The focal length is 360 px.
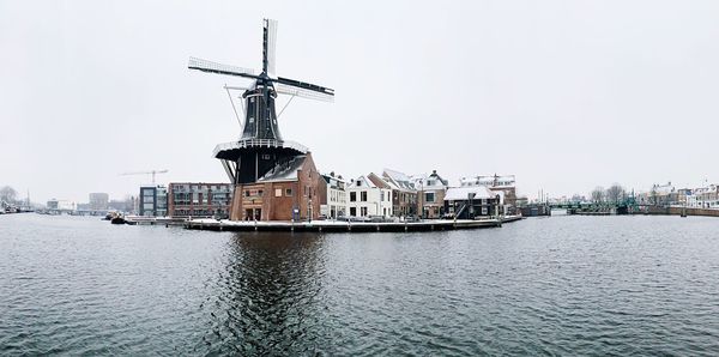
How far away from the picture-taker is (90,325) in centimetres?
1348

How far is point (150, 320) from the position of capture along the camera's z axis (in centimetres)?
1400

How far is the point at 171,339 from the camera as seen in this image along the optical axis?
39.9 feet

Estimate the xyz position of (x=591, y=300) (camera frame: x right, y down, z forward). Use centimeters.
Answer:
(1070, 561, 1664)

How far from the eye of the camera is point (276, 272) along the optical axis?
22.9 meters

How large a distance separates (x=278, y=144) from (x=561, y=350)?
5404 cm

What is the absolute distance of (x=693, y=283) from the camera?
1983 centimetres

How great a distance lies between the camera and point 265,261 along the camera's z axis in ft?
88.3

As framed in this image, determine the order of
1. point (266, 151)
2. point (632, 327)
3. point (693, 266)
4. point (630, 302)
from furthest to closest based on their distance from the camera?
point (266, 151), point (693, 266), point (630, 302), point (632, 327)

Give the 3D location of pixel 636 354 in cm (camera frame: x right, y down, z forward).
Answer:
(847, 536, 1102)

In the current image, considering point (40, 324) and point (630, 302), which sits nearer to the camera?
point (40, 324)

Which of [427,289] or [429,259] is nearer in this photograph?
[427,289]

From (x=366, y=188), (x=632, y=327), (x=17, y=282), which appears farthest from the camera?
(x=366, y=188)

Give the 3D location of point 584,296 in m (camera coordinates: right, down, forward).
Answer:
(10.72, 5.63, 17.22)

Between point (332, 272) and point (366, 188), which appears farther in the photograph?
point (366, 188)

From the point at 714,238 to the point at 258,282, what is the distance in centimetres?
5356

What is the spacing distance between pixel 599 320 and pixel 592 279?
8.17m

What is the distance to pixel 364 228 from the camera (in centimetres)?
5484

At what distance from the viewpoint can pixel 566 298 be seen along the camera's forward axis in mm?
16797

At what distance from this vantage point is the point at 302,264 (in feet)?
84.4

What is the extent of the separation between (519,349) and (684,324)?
24.5 ft

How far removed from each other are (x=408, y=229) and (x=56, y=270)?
4252 cm

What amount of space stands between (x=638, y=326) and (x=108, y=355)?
18.0 meters
